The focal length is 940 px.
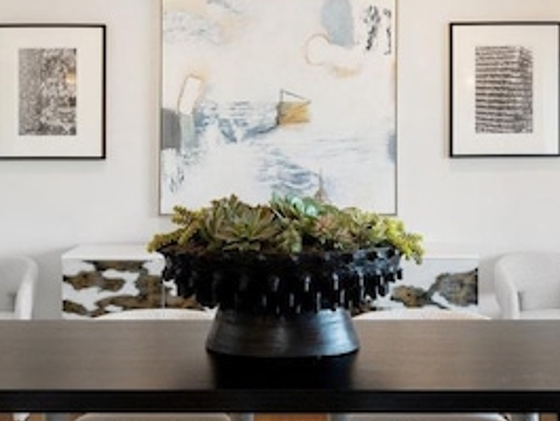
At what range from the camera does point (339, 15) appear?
4677 millimetres

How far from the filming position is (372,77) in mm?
4685

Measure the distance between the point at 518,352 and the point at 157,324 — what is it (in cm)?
102

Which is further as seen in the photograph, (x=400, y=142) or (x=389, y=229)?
(x=400, y=142)

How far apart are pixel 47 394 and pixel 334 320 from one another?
0.69 metres

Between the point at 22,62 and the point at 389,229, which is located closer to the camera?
the point at 389,229

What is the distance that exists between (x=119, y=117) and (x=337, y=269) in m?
2.94

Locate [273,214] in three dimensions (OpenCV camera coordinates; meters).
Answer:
(-0.01, 0.01, 2.11)

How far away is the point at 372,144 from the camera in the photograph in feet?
15.4

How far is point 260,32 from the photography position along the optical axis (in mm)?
4677

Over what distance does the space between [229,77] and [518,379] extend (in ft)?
10.0

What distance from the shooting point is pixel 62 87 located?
4711 millimetres

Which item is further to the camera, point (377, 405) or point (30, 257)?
point (30, 257)

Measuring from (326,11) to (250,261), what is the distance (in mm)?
2911

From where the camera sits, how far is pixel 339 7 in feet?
15.3

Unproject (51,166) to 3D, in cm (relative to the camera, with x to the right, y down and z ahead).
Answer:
(-115, -23, 475)

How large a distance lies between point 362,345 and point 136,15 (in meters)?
2.88

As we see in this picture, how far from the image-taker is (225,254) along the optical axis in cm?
201

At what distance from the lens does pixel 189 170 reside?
471 cm

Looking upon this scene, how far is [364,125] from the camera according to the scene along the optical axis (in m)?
4.69

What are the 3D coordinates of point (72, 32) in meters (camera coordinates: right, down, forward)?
(-1.04, -0.89, 4.69)
